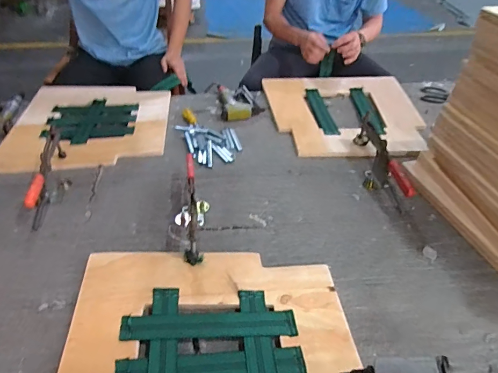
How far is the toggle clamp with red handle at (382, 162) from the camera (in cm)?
94.3
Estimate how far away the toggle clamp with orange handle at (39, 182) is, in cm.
89.8
